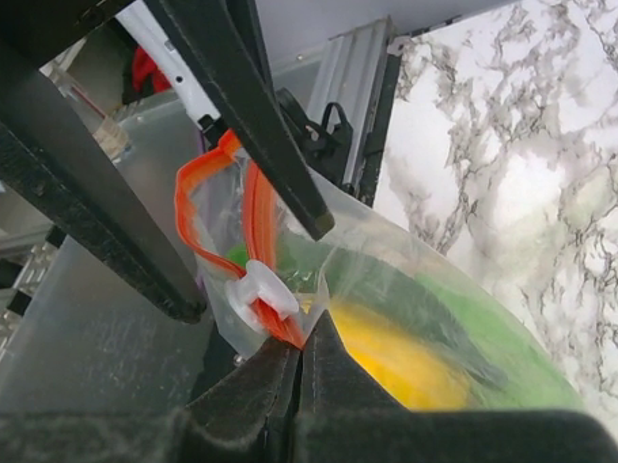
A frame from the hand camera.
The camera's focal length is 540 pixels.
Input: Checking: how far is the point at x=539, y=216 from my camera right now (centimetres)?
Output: 40.8
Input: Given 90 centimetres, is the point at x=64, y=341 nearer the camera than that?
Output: yes
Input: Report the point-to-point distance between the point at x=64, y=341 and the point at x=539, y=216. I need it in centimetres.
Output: 56.9
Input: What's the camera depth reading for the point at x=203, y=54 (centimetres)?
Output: 8.8
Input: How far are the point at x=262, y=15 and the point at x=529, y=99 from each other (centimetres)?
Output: 41.0
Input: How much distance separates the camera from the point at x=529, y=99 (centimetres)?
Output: 48.6
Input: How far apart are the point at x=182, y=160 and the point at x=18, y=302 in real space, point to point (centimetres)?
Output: 31.2
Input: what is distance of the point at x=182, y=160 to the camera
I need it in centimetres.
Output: 76.6
